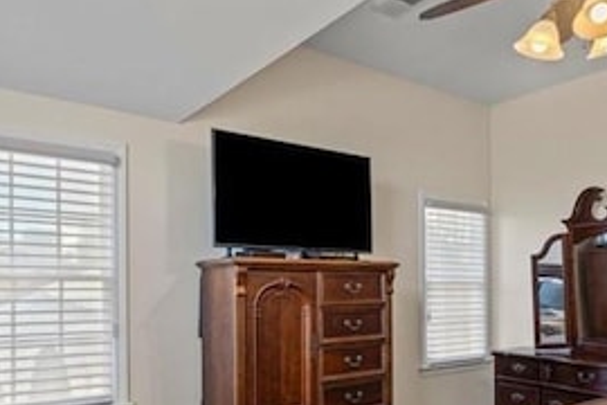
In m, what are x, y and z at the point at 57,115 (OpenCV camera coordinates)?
(-1.26, -0.41, 3.34)

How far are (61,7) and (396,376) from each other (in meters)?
3.14

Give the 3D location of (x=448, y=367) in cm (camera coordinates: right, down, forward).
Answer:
(119, 135, 459)

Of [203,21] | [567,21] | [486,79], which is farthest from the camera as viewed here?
[486,79]

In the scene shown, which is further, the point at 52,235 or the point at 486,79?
the point at 486,79

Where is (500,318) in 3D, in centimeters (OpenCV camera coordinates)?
(172, 102, 494)

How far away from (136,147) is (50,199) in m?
0.55

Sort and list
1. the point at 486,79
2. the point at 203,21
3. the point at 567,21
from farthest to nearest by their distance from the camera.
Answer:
the point at 486,79, the point at 203,21, the point at 567,21

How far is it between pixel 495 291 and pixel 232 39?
314cm

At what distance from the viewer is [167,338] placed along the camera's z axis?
11.4 feet

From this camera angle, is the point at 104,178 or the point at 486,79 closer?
the point at 104,178

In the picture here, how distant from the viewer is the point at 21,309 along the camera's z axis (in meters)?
3.11

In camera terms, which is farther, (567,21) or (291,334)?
(291,334)

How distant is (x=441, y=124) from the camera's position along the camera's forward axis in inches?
194

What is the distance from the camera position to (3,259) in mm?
3095

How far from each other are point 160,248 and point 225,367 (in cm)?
84

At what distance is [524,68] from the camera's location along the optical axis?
14.6 feet

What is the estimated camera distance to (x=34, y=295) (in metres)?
3.15

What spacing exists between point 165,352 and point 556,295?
2889 mm

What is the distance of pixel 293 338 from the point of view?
3.23 m

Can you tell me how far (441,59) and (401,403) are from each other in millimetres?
2531

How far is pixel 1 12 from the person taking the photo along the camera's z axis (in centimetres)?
281

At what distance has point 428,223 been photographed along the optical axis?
4.73 metres
